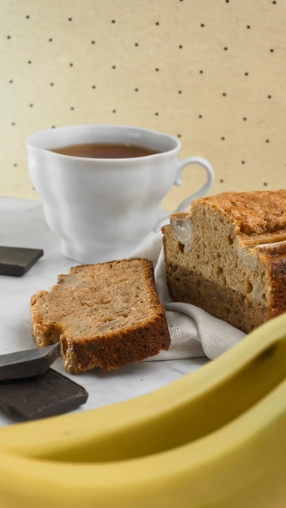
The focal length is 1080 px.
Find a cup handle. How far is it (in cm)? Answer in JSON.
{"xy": [203, 187], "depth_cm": 69.7}
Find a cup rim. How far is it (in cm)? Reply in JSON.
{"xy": [111, 128], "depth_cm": 69.1}
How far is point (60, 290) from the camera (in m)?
0.59
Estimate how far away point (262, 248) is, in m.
0.53
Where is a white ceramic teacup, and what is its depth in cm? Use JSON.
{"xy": [106, 187], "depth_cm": 63.1}
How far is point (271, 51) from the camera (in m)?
0.78
